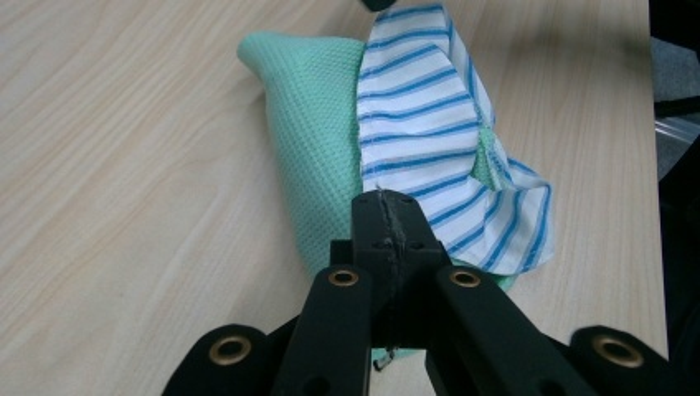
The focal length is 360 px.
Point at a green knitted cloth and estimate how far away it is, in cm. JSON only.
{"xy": [304, 66], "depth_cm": 16.0}
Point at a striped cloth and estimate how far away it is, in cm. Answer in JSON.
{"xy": [423, 103], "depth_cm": 16.5}
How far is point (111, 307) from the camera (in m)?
0.149
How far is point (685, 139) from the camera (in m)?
1.189
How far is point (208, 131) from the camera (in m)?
0.196
